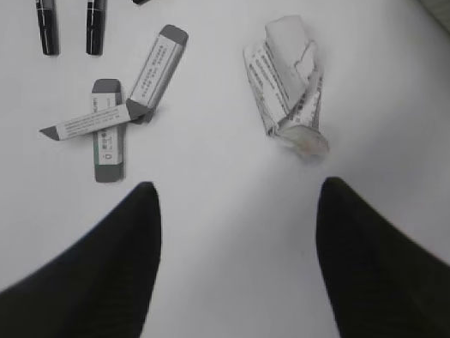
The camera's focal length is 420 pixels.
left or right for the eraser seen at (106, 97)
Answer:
left
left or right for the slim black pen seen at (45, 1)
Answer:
left
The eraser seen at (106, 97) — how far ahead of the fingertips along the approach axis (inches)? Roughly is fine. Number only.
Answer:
6
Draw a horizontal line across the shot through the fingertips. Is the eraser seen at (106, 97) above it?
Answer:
yes
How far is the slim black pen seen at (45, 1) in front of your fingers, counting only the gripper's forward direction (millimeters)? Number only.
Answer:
177
